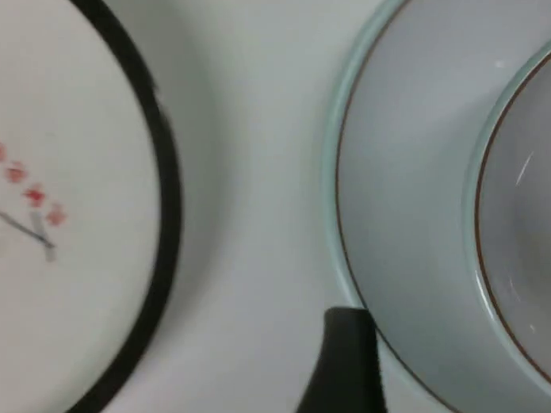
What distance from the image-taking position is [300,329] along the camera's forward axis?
0.825ft

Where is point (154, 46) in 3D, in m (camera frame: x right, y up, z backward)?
(-0.040, 0.053, -0.237)

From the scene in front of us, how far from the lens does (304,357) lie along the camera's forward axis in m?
0.25

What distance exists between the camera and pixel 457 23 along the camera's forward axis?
22.6 centimetres

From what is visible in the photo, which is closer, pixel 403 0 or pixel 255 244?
pixel 403 0

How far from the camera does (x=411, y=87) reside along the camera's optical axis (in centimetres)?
22.9

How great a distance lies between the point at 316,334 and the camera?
25.2 centimetres

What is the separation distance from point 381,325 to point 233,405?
0.200 ft

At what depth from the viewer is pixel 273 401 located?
25.3 centimetres

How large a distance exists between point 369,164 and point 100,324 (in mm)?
103

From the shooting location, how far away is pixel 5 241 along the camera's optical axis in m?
0.23

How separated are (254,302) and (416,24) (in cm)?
10.8

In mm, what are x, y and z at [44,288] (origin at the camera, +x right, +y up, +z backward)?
(-76, -27, -238)

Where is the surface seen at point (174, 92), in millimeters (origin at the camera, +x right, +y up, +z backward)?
(-34, 38, -240)

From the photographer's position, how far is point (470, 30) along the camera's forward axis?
0.748 ft

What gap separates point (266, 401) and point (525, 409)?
3.44 inches

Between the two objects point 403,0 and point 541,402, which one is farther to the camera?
point 541,402

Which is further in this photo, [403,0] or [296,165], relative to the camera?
[296,165]

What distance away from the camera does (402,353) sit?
236mm

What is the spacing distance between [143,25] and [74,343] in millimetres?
108

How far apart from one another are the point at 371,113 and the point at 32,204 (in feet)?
0.37
